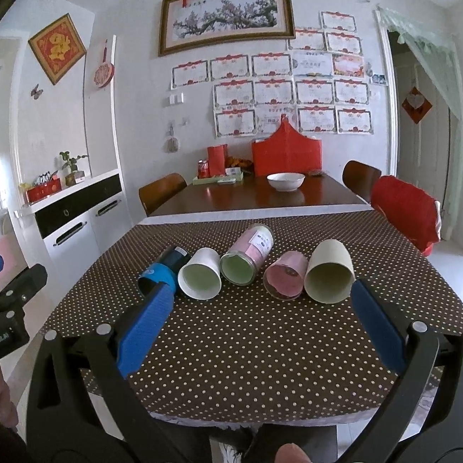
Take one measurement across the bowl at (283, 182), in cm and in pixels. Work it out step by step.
Physical size ~ 14.8 cm
Edges: (269, 182), (302, 182)
Apparent size = 302 - 269 = 33 px
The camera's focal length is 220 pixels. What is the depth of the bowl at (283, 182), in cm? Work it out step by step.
Distance = focal length * physical size / apparent size = 220 * 14.8 / 33 = 98.7 cm
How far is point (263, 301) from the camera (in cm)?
34.7
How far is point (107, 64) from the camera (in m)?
1.07
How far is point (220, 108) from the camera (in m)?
1.33
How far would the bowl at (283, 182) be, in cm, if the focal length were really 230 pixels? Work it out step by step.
Distance = focal length * physical size / apparent size = 230 * 14.8 / 33 = 103.2 cm
